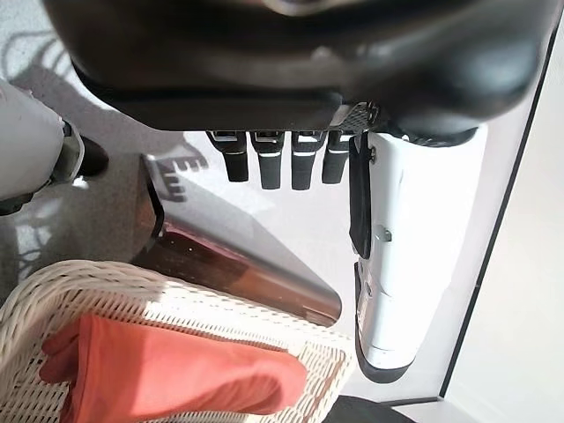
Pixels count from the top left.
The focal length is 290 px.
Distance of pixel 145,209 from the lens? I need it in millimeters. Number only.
569
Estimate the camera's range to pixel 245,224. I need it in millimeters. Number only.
718
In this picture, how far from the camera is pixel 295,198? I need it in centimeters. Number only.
80.2
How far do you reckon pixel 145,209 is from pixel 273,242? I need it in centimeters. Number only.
33.9
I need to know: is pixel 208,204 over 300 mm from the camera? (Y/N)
Y
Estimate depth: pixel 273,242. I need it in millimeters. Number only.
786
